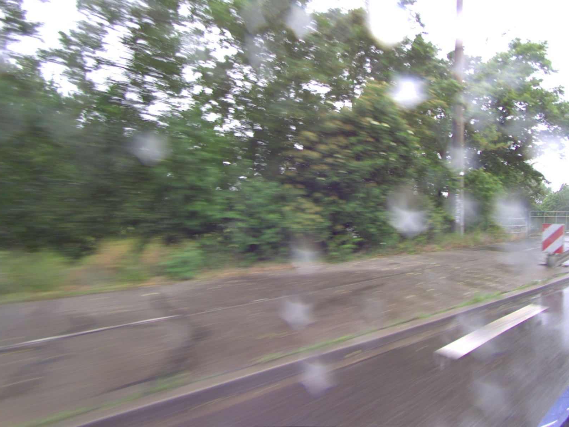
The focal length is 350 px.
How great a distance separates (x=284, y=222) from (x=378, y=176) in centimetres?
362

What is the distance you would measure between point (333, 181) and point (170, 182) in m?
4.50

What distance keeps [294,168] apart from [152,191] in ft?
11.6

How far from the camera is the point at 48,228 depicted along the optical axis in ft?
26.8

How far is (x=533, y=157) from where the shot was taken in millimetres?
22004

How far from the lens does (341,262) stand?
8.91m

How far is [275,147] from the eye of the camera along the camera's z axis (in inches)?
365

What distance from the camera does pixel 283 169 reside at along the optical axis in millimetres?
9610

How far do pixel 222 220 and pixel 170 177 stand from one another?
1.47 metres

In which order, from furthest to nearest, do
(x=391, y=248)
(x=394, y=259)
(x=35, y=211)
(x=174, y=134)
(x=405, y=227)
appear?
(x=405, y=227)
(x=391, y=248)
(x=394, y=259)
(x=35, y=211)
(x=174, y=134)

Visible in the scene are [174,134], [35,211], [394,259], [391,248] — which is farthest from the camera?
[391,248]

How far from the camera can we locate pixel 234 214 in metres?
8.21

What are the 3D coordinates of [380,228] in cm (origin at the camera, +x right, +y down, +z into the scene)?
(272, 40, 988)

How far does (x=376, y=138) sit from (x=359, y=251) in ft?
10.3

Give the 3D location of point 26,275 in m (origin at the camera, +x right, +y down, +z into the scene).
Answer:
(-4.00, 0.92, 5.66)

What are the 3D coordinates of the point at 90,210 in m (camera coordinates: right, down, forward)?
(-3.93, -0.05, 7.31)

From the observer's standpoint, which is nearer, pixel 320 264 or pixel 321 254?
pixel 320 264

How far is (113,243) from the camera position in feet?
23.2

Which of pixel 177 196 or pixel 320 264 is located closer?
pixel 177 196

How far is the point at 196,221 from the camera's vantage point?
737 cm

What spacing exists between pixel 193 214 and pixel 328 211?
338 cm

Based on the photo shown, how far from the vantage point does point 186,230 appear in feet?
25.5

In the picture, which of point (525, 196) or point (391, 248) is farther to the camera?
point (525, 196)
